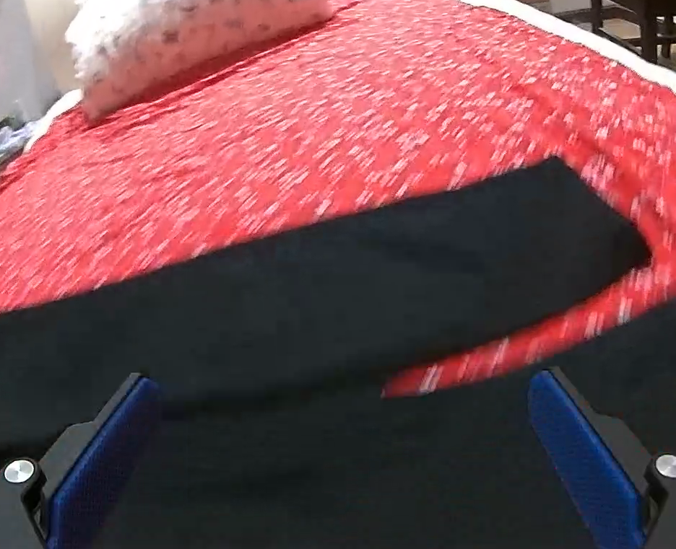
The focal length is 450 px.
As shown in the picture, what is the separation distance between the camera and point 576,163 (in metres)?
0.334

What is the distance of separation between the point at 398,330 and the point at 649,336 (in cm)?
15.0

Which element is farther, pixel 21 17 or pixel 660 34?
pixel 21 17

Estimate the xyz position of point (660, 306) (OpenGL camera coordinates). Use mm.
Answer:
(181, -21, -203)

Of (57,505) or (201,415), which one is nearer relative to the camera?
(57,505)

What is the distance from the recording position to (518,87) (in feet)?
1.469

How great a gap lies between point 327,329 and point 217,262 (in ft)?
0.461

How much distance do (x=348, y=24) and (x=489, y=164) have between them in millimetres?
685

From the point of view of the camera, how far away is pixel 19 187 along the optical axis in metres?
0.873

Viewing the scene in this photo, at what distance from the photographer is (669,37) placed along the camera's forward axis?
1.037 meters

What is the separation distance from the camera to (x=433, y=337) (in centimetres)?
25.9

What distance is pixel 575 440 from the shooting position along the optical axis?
0.084 m

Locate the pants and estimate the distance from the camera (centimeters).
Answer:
(289, 297), 32.0 centimeters

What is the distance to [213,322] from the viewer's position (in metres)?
0.321

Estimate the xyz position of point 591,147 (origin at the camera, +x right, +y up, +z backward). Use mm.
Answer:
(225, 110, -337)

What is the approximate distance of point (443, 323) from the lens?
0.869ft

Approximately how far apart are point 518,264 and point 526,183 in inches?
3.41

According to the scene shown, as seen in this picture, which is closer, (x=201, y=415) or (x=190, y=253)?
(x=201, y=415)
